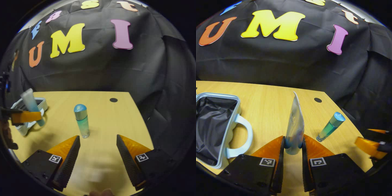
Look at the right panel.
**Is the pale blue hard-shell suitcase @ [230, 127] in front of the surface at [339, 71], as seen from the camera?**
yep

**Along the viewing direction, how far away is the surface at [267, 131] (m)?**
Looks like 0.255 m.

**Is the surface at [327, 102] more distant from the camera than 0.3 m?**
yep

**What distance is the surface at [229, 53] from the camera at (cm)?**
Approximately 34.7 cm.

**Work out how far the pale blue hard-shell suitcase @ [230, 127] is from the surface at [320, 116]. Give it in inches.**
Estimated: 14.7 in.

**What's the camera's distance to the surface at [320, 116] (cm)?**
Approximately 39.1 cm.

